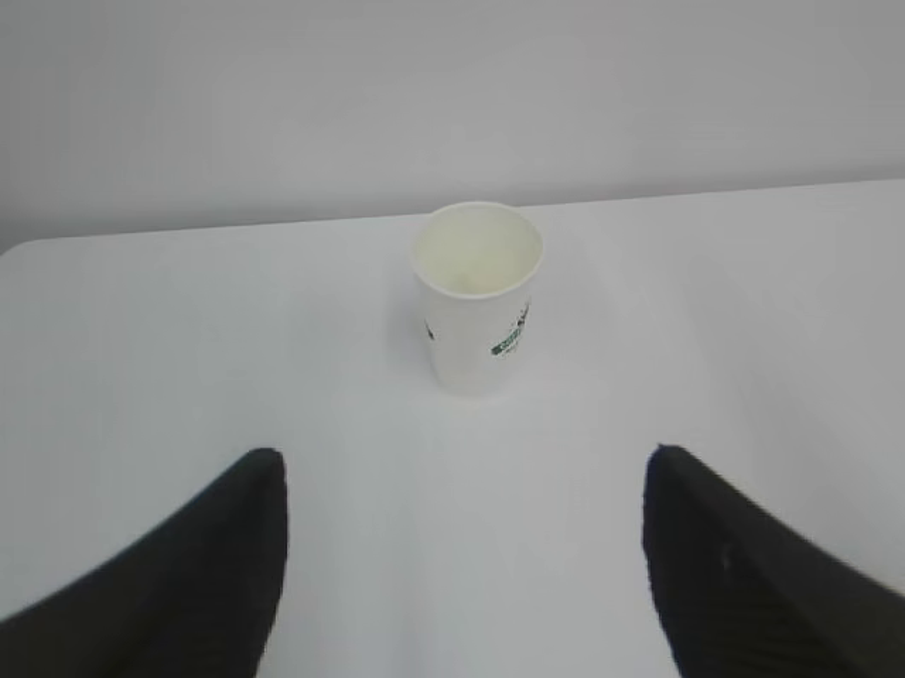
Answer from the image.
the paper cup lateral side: right
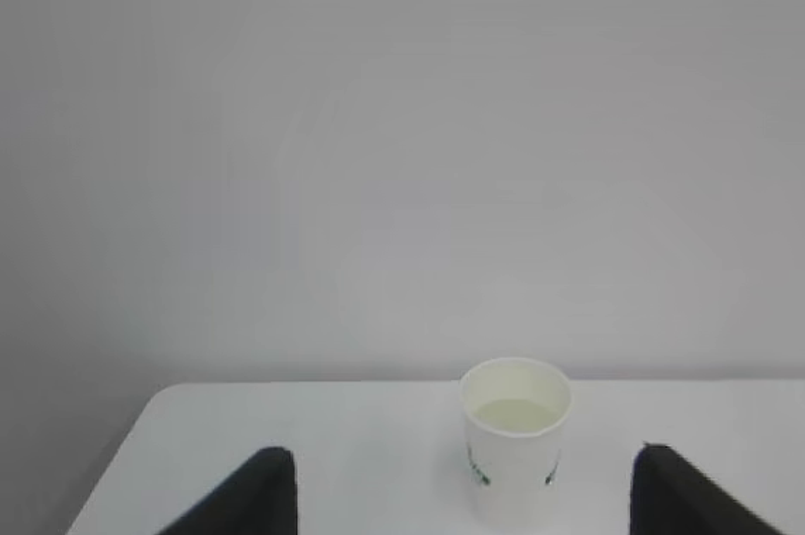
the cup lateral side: right
